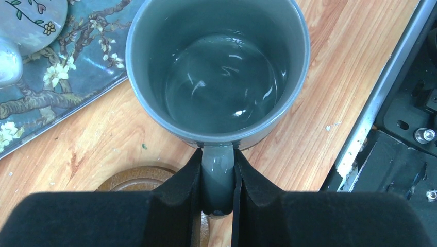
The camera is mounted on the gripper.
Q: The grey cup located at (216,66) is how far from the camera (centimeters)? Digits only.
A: 15.8
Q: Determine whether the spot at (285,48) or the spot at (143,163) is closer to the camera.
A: spot at (285,48)
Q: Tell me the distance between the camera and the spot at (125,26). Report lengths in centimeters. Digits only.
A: 20.2
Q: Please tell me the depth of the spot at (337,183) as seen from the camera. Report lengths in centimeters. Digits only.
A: 19.4
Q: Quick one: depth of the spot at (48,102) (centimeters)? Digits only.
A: 19.9
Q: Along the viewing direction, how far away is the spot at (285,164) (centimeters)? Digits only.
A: 19.5
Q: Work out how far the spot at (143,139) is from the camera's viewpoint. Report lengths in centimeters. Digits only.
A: 20.0
